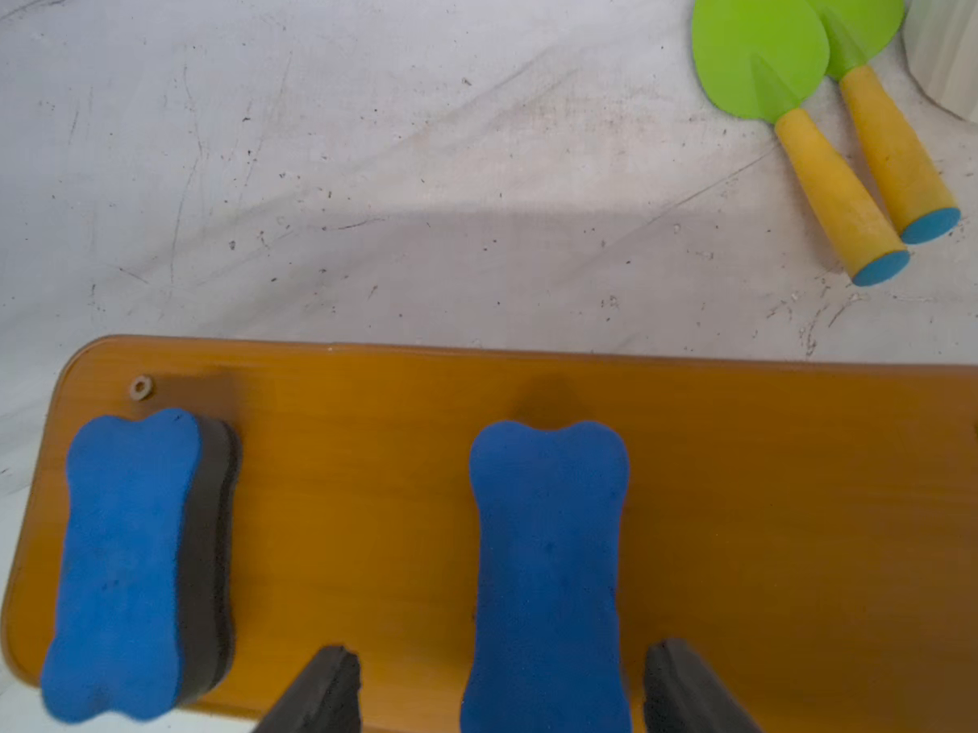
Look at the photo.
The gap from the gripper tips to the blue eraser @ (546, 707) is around 2.8 centimetres.
